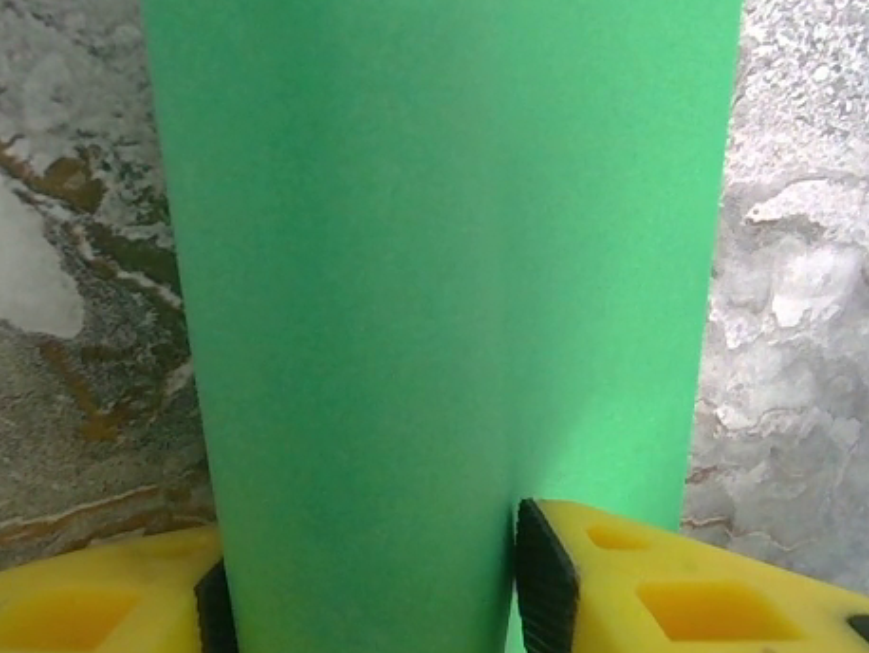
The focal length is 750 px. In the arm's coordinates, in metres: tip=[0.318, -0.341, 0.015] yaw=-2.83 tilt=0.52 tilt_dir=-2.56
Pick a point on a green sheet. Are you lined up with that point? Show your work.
Green sheet: at (443, 156)
Spot straight below the gripper: (380, 537)
Gap right in the picture ≈ -0.001 m
Gap up in the picture ≈ 0.050 m
Picture right, in the arm's axes = (cos(yaw), sin(yaw)) = (cos(-2.83), sin(-2.83)) = (-0.952, -0.307)
Picture up, in the arm's axes = (-sin(yaw), cos(yaw)) = (0.307, -0.952)
Move = gap right * picture right + gap up * picture up = -0.001 * (-0.952, -0.307) + 0.050 * (0.307, -0.952) = (0.016, -0.047) m
Target = tip + move = (0.318, -0.341) + (0.016, -0.047) = (0.334, -0.388) m
Length of the move = sqrt(0.016^2 + (-0.047)^2) = 0.050 m
Lined up (within 0.02 m)? 0.050 >= 0.02, so no
